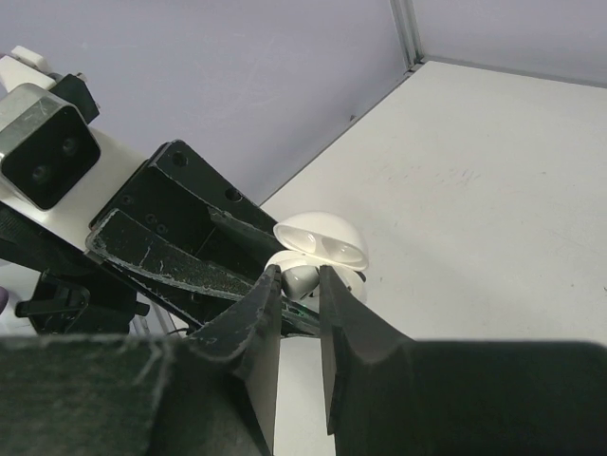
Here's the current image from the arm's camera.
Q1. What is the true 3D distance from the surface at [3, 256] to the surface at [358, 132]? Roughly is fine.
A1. ~23 in

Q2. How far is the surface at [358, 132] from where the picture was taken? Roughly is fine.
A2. ~28 in

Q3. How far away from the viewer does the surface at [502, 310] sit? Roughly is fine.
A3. ~16 in

